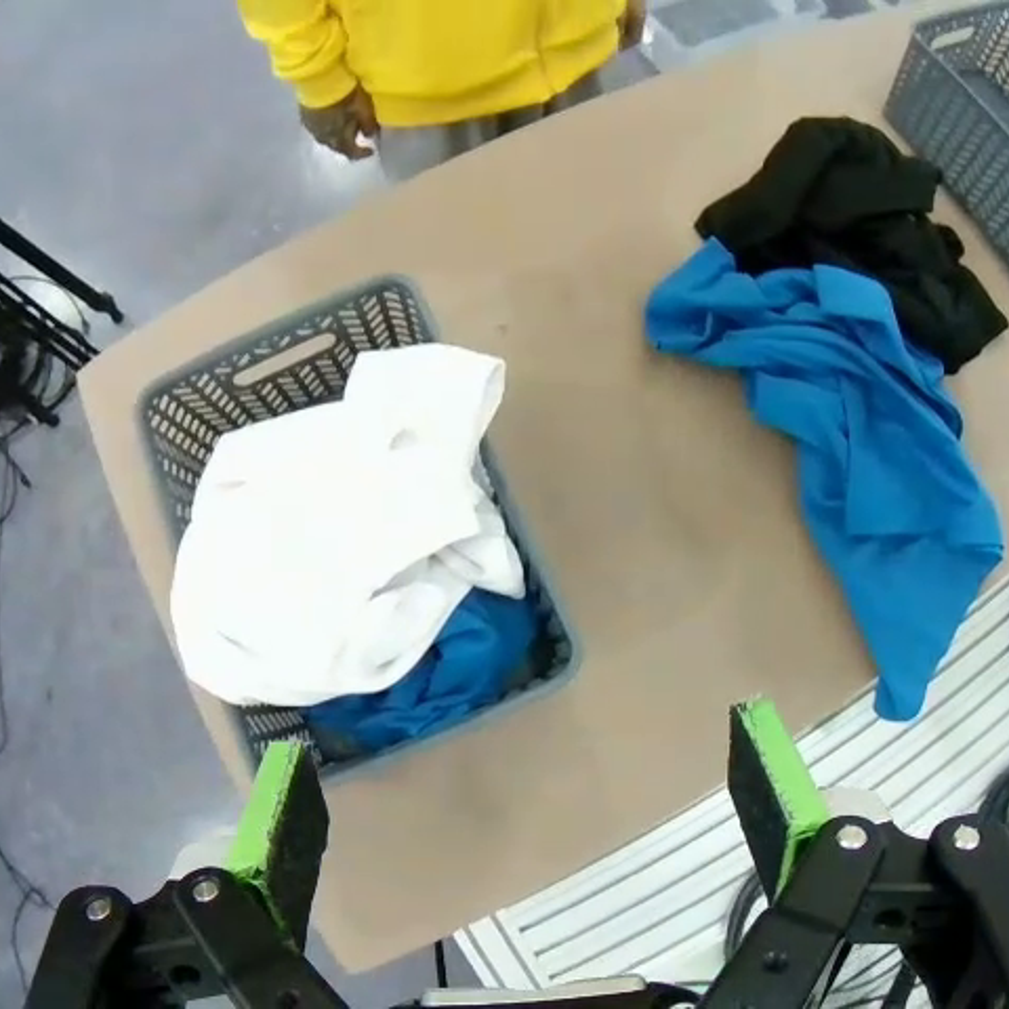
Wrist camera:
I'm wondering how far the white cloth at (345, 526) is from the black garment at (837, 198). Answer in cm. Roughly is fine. About 46 cm apart.
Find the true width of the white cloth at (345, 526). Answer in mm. About 200 mm across.
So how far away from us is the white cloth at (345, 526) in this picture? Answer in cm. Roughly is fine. Approximately 42 cm.
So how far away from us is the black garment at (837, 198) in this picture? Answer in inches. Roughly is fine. Somewhere near 22 in.
